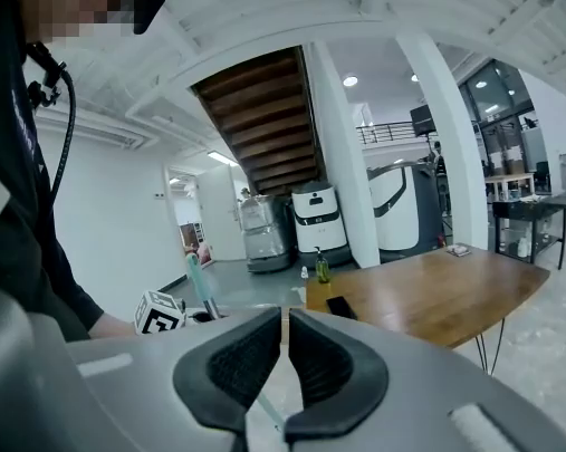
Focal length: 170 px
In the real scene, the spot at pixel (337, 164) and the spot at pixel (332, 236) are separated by 3 feet, point to point.
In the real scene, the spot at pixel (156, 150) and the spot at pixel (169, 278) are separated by 7 feet, point to point.
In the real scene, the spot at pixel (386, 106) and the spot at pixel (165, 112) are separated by 26 feet, point to point.
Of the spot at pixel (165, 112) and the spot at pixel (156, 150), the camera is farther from the spot at pixel (156, 150).
